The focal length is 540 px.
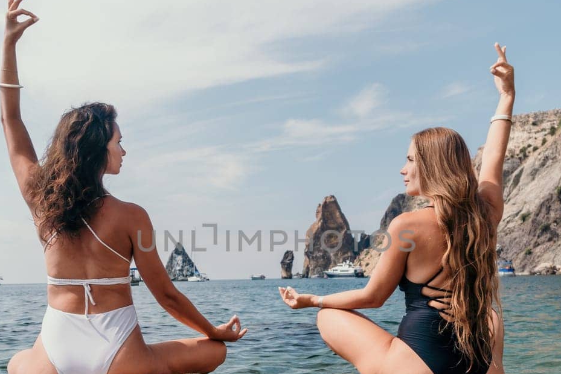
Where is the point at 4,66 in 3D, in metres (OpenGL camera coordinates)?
(-1.96, 0.85, -3.92)

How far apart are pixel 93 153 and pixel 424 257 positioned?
7.42ft

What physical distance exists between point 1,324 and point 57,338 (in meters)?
12.5

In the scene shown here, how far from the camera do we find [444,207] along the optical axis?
3471mm

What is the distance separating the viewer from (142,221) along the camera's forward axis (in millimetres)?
3573

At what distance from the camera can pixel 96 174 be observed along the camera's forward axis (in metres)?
3.55

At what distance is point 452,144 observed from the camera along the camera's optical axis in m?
3.59

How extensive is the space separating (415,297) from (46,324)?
8.18ft

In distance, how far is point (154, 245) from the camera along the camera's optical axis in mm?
3628

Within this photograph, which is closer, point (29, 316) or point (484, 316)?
point (484, 316)

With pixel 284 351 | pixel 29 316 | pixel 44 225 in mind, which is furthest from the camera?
pixel 29 316

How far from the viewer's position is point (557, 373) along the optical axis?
6604mm

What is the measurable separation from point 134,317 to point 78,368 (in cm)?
52

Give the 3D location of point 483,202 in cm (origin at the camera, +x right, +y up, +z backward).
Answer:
(137, -12, -368)

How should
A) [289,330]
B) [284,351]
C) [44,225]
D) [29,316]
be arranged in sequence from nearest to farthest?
[44,225] < [284,351] < [289,330] < [29,316]

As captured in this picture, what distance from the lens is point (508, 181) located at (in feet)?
254

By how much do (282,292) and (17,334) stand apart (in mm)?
9823

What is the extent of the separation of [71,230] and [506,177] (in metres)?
80.9

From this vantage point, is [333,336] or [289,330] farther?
[289,330]

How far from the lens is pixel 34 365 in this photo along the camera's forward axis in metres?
3.68

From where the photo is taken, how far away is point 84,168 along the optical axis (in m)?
3.49

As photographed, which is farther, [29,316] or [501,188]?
[29,316]

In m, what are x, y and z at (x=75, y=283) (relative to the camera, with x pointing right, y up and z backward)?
(-1.34, -0.63, -3.48)
